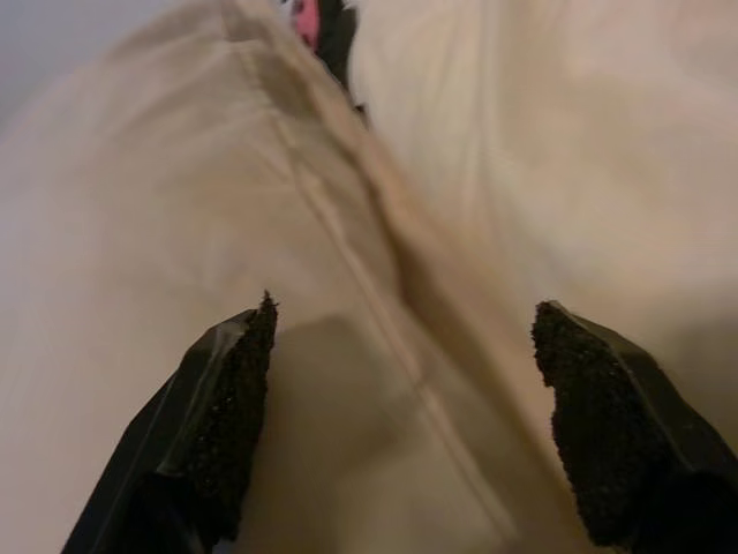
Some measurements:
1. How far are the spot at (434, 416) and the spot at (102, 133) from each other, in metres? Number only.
0.205
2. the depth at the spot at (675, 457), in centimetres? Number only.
6.6
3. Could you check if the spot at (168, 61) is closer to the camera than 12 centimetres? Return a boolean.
false
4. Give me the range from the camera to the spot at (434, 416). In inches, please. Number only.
4.4
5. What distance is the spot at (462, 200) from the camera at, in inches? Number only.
6.8
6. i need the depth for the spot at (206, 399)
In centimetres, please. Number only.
7.4
